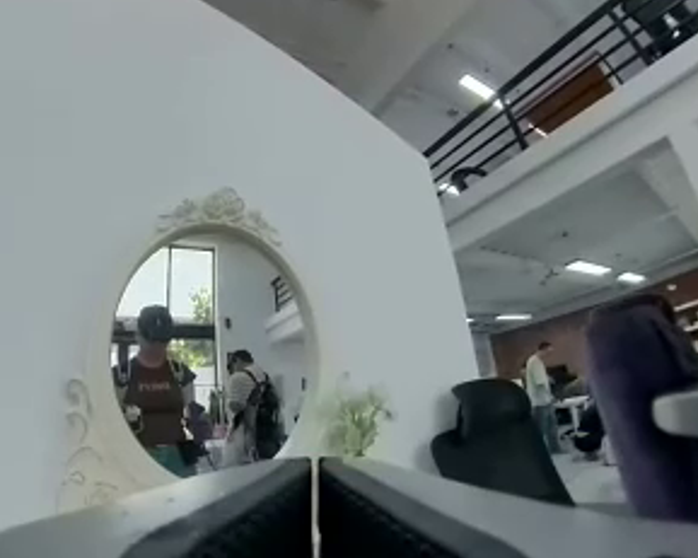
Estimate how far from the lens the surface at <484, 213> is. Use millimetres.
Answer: It's about 3594mm away.
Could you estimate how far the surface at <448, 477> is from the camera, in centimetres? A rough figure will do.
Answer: Around 88cm.
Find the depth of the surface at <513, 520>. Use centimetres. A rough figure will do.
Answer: Around 7cm.
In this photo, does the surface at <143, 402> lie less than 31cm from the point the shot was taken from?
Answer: No
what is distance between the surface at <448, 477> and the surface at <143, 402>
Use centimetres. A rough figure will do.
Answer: That's roughly 76cm.
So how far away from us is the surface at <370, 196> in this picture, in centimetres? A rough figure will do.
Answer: I'd say 123cm.
